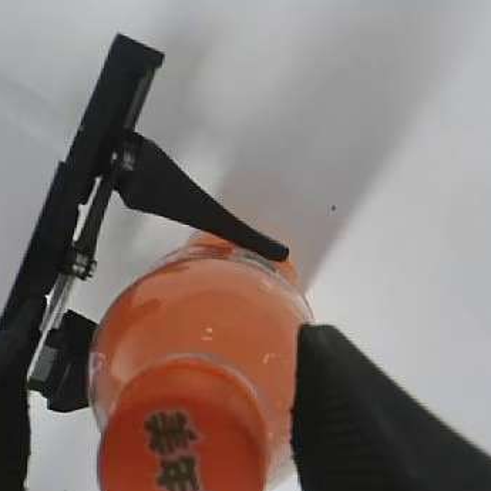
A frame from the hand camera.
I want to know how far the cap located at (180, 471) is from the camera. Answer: approx. 12.0cm
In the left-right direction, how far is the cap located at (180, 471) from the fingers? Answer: right by 0.3cm
